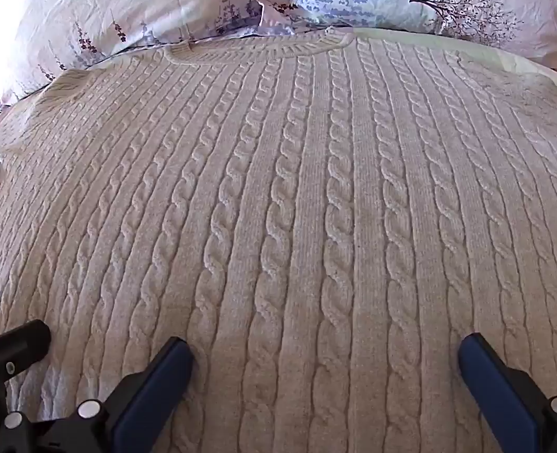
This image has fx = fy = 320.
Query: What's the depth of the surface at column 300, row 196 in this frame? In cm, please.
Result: Roughly 16.7 cm.
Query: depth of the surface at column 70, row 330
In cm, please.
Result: Roughly 13.6 cm.
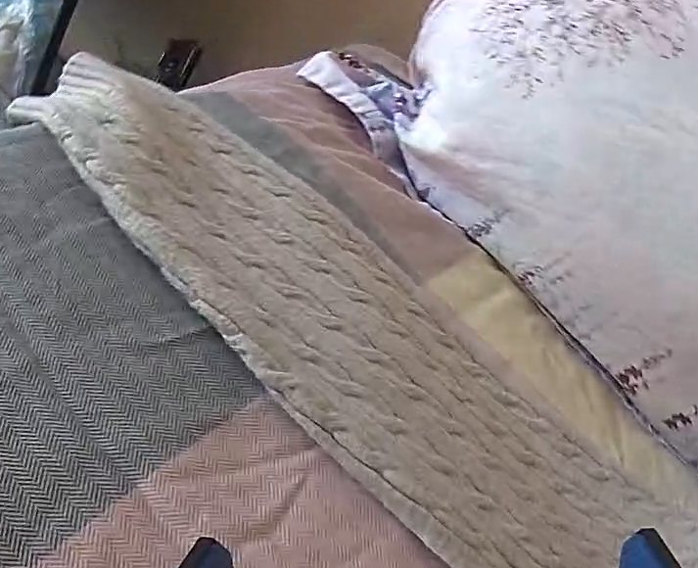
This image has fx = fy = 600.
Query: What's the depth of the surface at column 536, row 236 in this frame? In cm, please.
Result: Roughly 32.5 cm.
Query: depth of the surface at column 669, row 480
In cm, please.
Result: Roughly 27.8 cm.
